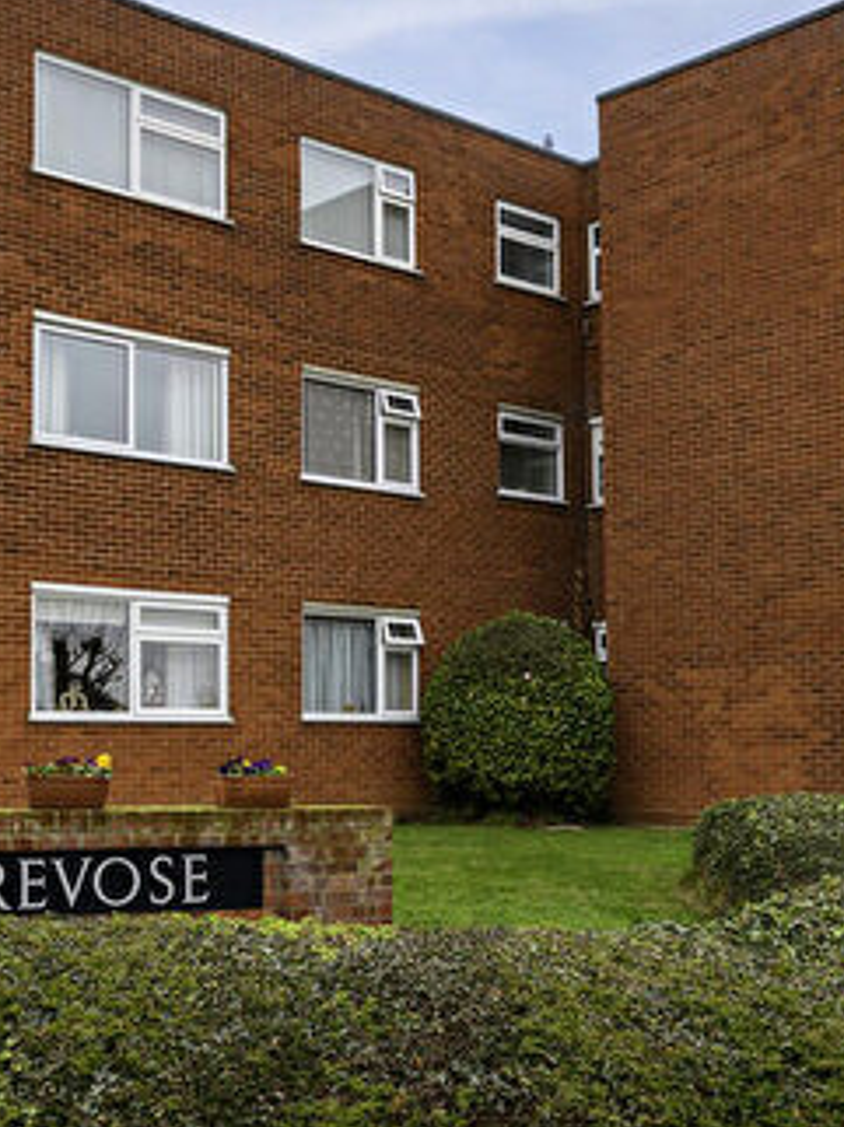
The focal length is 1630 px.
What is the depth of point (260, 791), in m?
8.11
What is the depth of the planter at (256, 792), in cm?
818.0
